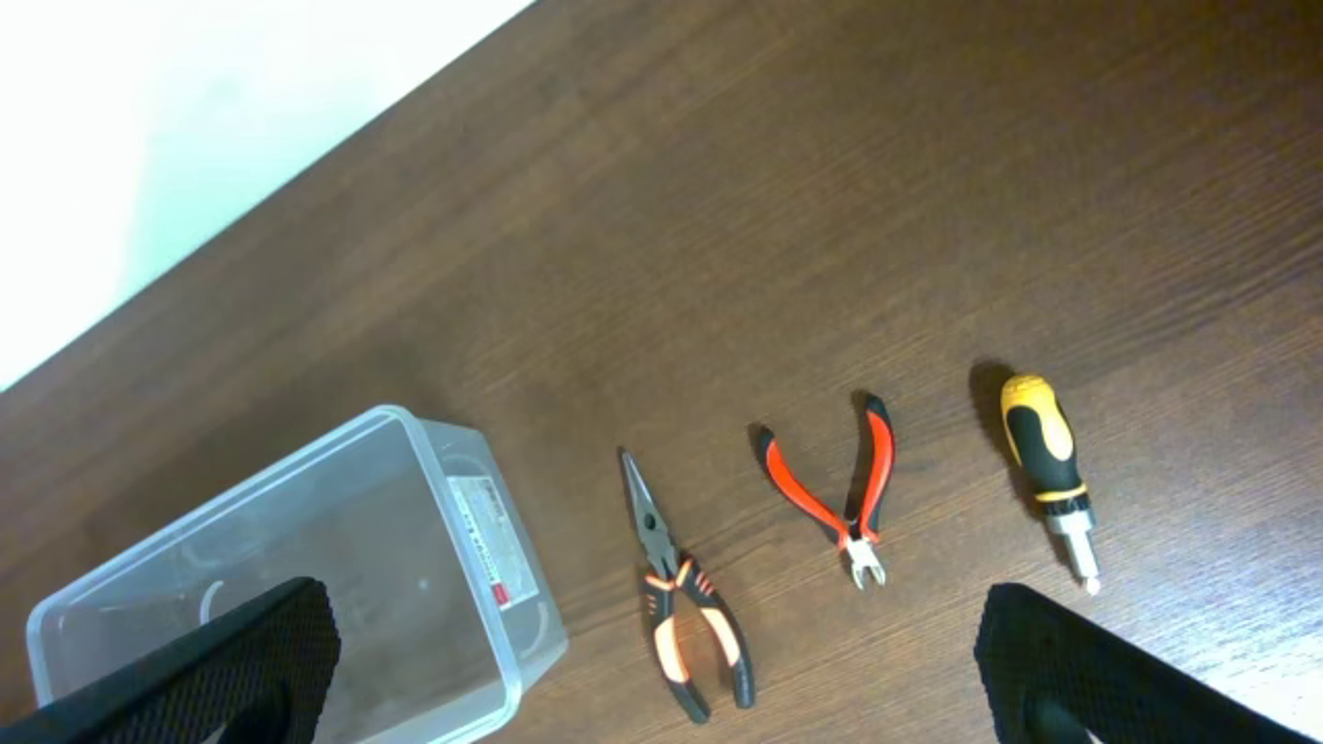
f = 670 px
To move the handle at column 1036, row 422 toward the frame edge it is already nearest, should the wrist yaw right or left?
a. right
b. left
b.
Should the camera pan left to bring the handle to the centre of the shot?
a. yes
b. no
b.
